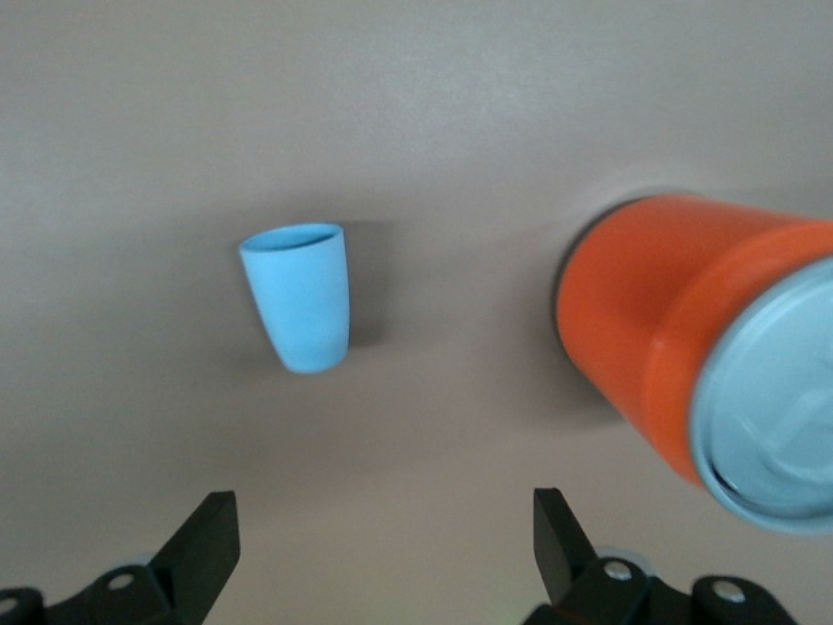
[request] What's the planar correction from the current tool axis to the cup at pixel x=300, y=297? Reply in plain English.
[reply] The sideways and vertical offset from the gripper's axis to the cup at pixel x=300, y=297 is 7.5 centimeters left and 4.8 centimeters up.
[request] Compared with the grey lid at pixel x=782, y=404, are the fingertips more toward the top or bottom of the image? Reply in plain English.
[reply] The fingertips are nearer the bottom of the image than the grey lid at pixel x=782, y=404.
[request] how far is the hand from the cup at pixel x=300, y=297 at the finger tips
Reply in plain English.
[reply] The gap between the jaw tips and the cup at pixel x=300, y=297 is about 22.9 centimeters.
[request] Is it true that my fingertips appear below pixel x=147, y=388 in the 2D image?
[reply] Yes.
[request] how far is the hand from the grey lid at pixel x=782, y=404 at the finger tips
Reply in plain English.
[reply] The gap between the jaw tips and the grey lid at pixel x=782, y=404 is about 22.0 centimeters.
